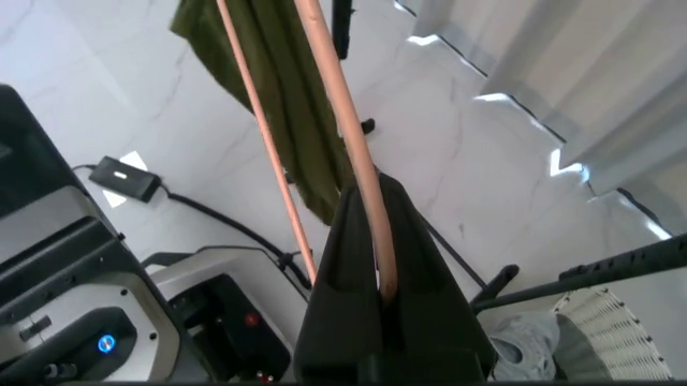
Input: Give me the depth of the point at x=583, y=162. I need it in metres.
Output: Around 1.29 m
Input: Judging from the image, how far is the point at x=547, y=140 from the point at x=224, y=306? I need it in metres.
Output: Around 1.34 m
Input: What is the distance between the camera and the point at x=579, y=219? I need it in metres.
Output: Around 1.26 m
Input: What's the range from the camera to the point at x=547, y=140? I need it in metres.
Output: Around 1.40 m
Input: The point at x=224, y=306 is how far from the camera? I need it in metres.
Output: Around 0.83 m
